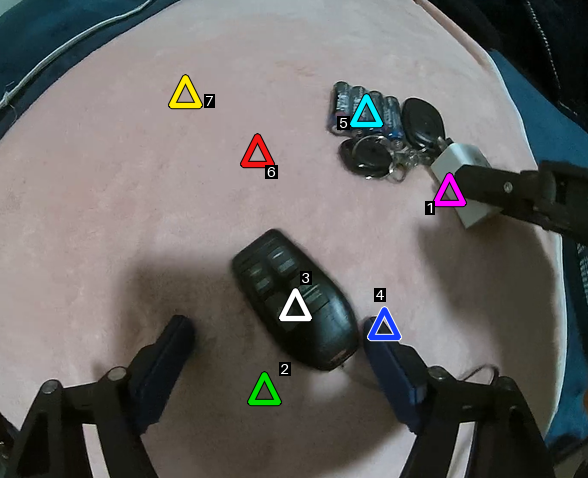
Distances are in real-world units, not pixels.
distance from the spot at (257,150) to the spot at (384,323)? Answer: 11.0 centimeters
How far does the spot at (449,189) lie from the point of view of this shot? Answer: 13.8 centimeters
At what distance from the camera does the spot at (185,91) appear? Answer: 15.7 centimeters
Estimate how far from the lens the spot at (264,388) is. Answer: 10.0 centimeters
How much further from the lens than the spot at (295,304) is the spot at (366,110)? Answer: 5.4 centimeters
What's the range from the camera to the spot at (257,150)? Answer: 14.1 centimeters
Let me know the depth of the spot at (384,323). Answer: 10.4 centimeters
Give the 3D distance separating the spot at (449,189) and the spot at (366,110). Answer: 7.2 centimeters
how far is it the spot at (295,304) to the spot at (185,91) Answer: 16.3 centimeters
